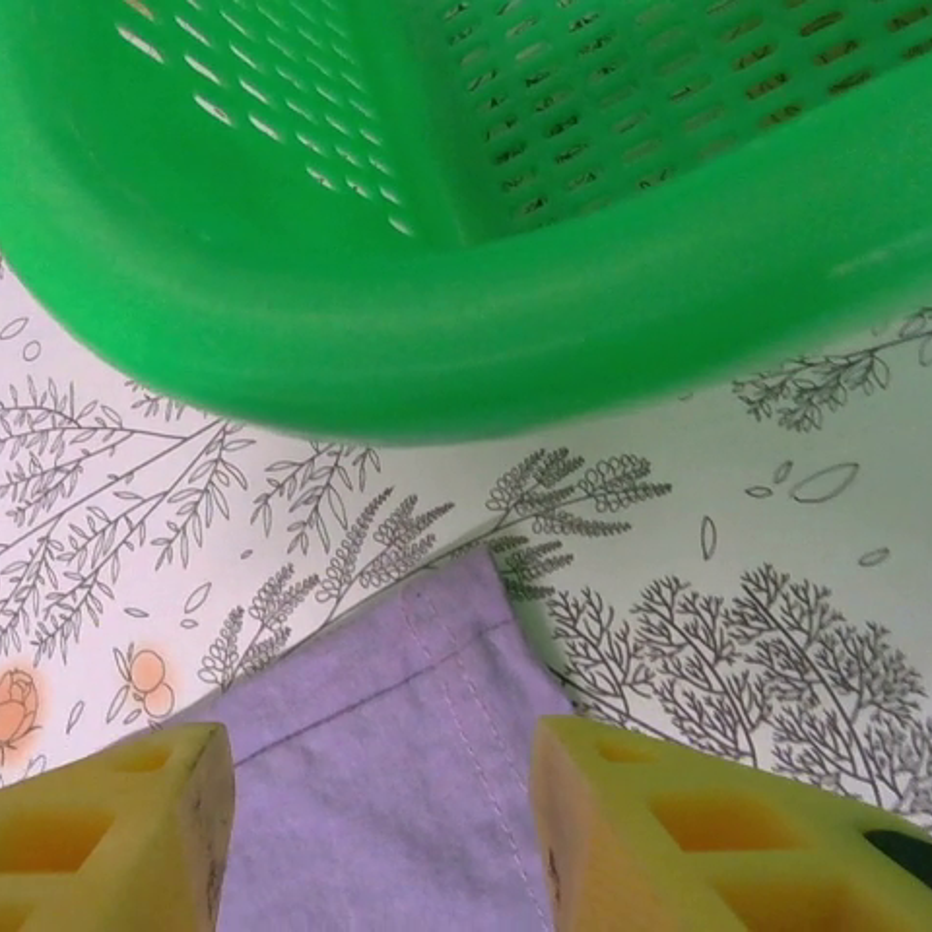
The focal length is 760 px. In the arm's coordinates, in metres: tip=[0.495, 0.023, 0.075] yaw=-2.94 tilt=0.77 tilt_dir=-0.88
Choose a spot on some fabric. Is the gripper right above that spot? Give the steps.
Fabric: at (381, 742)
Where the gripper would land: (498, 714)
Offset right in the image ≈ -0.026 m
Offset up in the image ≈ -0.006 m
Image right, in the arm's axes = (cos(yaw), sin(yaw)) = (cos(-2.94), sin(-2.94)) = (-0.980, -0.200)
Image up, in the arm's axes = (-sin(yaw), cos(yaw)) = (0.200, -0.980)
Move = offset right · image right + offset up · image up = -0.026 · (-0.980, -0.200) + (-0.006) · (0.200, -0.980) = (0.024, 0.011) m
Target = tip + move = (0.495, 0.023) + (0.024, 0.011) = (0.519, 0.034) m
Length of the move = √(0.024² + 0.011²) = 0.026 m
Lined up (within 0.02 m)? 0.026 ≥ 0.02, so no
